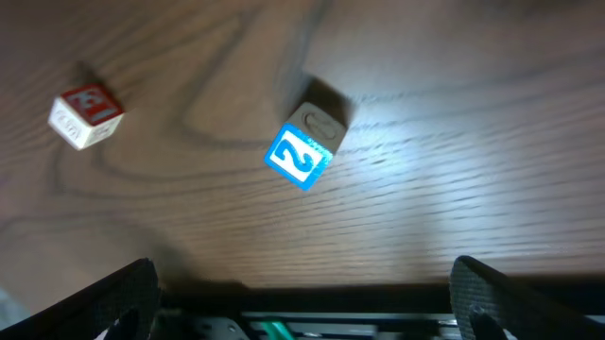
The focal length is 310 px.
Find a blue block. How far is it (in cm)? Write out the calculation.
Pixel: (299, 159)
Endpoints: (274, 140), (321, 173)
Size in pixels = √((321 - 274)² + (173 - 140)²) = 57 px
Physical size ≈ 2.9 cm
Depth = focal length × physical size / size in pixels = 310 × 2.9 / 57 = 15.8 cm
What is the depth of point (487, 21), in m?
0.13
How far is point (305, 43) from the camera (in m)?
0.16
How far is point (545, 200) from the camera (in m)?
0.15
